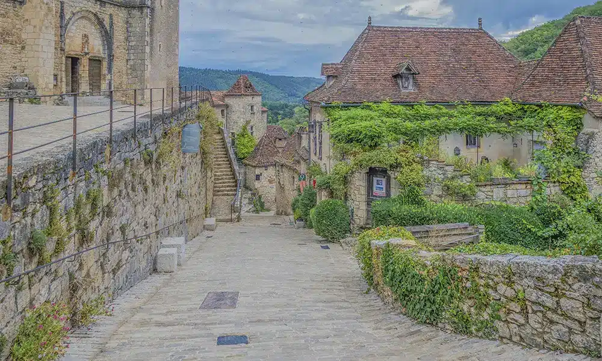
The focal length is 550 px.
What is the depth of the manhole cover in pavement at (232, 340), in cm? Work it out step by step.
Edge pixels: (216, 340), (248, 339)
Real size ≈ 40.3 cm
Size in the image = √((248 − 216)² + (340 − 339)²) = 32 px
Distance = focal length × real size / size in the image = 550 × 40.3 / 32 = 692.7 cm
